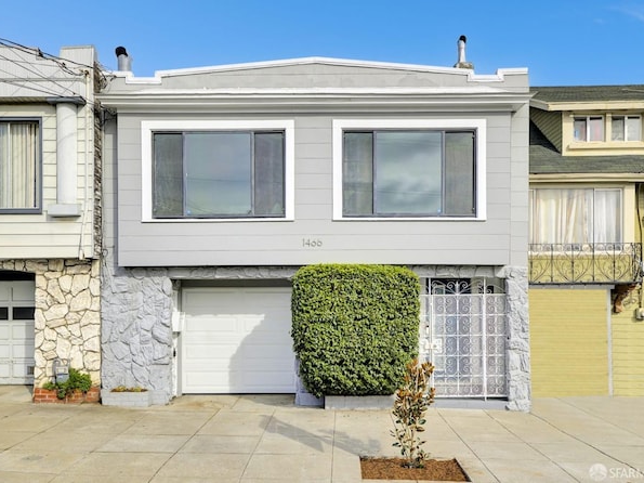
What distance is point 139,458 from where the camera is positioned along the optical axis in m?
6.19

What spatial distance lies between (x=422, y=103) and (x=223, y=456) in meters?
5.95

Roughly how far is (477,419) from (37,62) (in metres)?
8.83

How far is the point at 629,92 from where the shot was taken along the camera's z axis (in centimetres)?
1338

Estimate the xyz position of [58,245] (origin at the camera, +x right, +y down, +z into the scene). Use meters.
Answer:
(-4.18, 0.06, 8.73)

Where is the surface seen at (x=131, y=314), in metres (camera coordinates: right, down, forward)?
(-3.14, 1.20, 9.05)

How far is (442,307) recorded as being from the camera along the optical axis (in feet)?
30.3

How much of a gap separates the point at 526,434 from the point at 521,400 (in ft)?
5.00

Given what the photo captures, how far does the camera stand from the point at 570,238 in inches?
450

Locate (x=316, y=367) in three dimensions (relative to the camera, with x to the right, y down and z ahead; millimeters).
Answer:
(-82, 1891, 8273)

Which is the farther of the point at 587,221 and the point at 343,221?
the point at 587,221

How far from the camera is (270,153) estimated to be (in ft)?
29.5

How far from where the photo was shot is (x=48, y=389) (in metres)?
8.89

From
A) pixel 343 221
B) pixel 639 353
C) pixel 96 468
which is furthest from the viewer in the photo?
pixel 639 353

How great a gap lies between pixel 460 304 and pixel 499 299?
0.65 m

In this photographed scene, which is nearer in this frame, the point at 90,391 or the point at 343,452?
the point at 343,452

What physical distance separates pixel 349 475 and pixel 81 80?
7129 mm

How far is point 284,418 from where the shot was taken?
26.6 feet

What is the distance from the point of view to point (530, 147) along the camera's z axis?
1279 cm

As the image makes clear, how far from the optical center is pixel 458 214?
8.94m

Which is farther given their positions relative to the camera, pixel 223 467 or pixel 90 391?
pixel 90 391

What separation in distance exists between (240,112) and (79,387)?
202 inches

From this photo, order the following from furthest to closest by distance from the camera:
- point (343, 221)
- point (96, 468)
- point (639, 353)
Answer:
point (639, 353) → point (343, 221) → point (96, 468)
